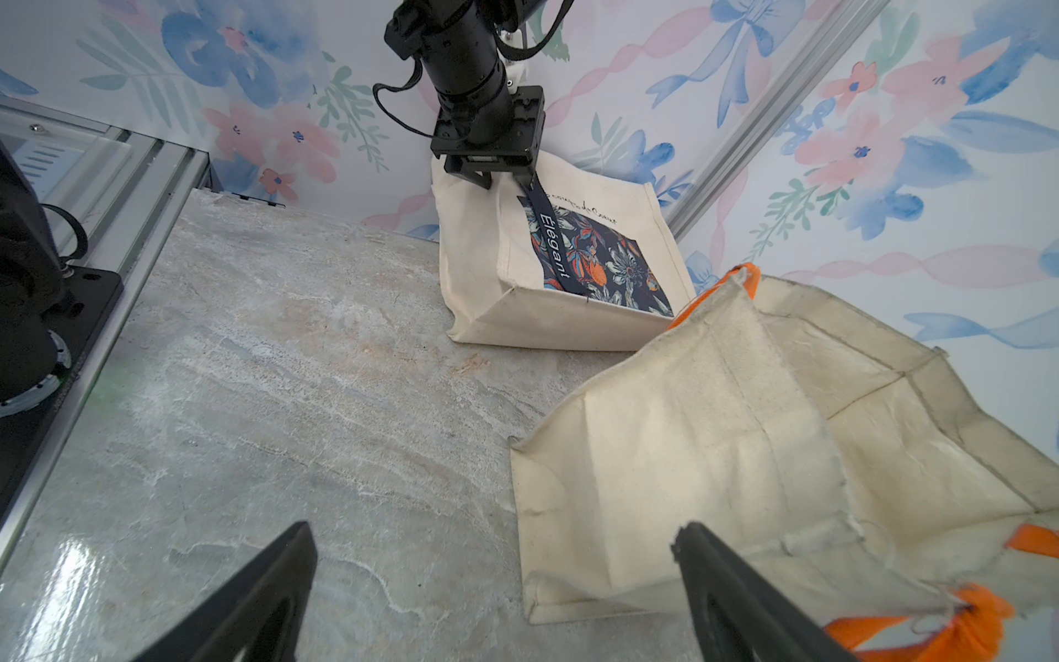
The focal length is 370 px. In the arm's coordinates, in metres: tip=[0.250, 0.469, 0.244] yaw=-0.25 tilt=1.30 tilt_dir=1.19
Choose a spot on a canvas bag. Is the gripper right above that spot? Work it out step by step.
Canvas bag: at (505, 309)
Where the gripper would land: below the image
Offset right in the image ≈ 0.061 m
Offset up in the image ≈ 0.262 m
Image right, in the arm's axes = (cos(yaw), sin(yaw)) = (cos(-0.25), sin(-0.25)) = (0.969, -0.247)
Image up, in the arm's axes = (-sin(yaw), cos(yaw)) = (0.247, 0.969)
Move = offset right · image right + offset up · image up = 0.061 · (0.969, -0.247) + 0.262 · (0.247, 0.969) = (0.124, 0.239) m
New position = tip + move = (0.250, 0.469) + (0.124, 0.239) = (0.374, 0.708) m
Length of the move = √(0.124² + 0.239²) = 0.269 m
Lined up (within 0.02 m)? 0.269 ≥ 0.02, so no
